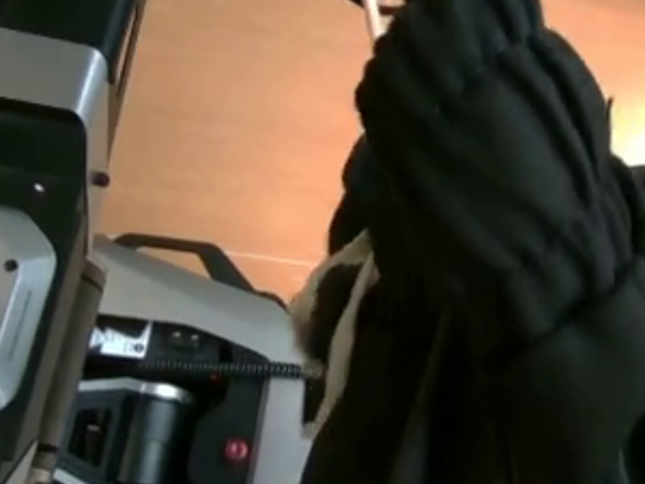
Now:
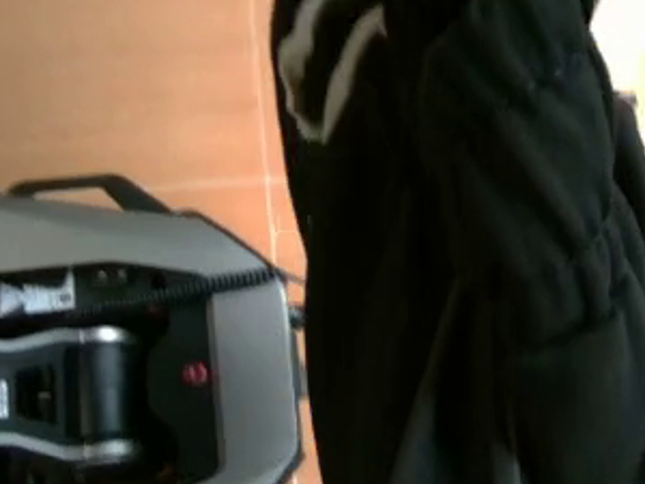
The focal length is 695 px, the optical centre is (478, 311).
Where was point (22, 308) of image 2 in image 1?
[99, 348]
